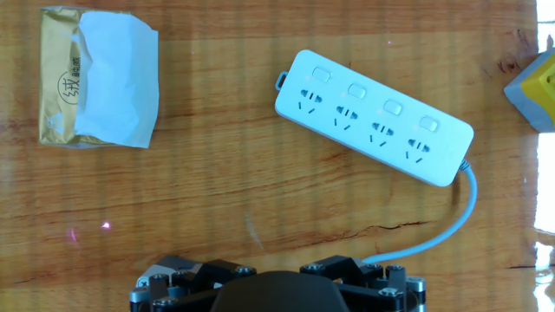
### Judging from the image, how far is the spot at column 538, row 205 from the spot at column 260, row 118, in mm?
Around 336 millimetres, point to point.

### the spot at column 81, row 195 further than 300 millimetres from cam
yes

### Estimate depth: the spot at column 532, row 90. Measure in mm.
Approximately 402 millimetres.

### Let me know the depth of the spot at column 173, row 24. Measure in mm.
Close to 443 millimetres.

